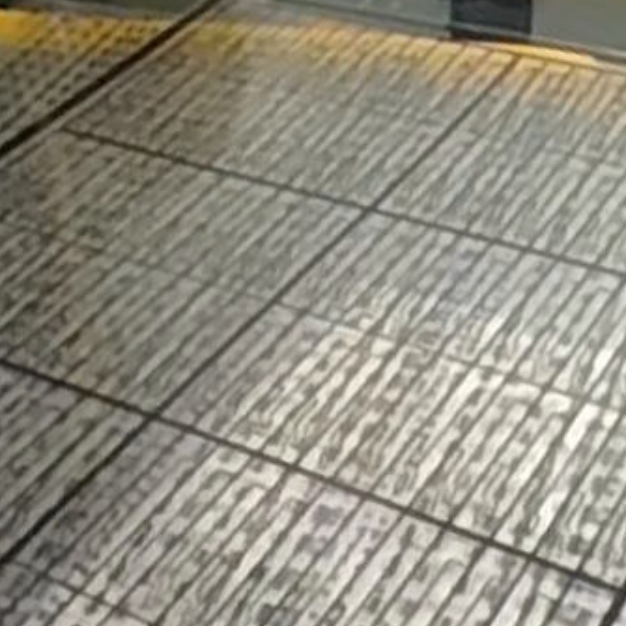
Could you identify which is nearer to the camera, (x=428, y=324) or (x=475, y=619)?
(x=475, y=619)

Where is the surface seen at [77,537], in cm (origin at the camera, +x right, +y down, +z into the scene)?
(-5.9, 5.6, 37.0)

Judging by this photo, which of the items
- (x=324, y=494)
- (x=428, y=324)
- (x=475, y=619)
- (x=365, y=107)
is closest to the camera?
(x=475, y=619)

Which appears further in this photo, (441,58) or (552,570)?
(441,58)

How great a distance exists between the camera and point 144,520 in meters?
0.37

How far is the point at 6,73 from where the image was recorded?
60.0 centimetres

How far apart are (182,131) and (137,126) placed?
0.064 ft

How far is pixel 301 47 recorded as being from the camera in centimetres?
59.7

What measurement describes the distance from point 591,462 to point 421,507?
1.85 inches

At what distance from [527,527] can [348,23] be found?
30.7 cm

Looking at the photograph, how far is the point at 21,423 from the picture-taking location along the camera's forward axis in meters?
0.41

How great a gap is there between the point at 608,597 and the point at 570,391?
76 millimetres

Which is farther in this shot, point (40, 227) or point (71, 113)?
point (71, 113)

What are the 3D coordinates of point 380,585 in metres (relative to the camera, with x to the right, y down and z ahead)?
(0.016, 0.064, 0.351)

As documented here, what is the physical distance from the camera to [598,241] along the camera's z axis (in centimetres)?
46.9

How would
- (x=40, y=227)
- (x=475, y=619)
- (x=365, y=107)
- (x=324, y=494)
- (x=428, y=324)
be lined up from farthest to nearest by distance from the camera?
(x=365, y=107)
(x=40, y=227)
(x=428, y=324)
(x=324, y=494)
(x=475, y=619)

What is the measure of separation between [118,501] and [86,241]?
13.6 cm

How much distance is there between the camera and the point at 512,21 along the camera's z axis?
70.5 cm

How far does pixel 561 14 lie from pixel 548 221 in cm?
24.1

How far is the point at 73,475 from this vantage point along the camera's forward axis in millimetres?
390

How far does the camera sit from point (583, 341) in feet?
1.40

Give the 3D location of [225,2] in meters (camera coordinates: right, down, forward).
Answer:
(-0.039, -0.137, 0.637)

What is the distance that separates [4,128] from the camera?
562 millimetres
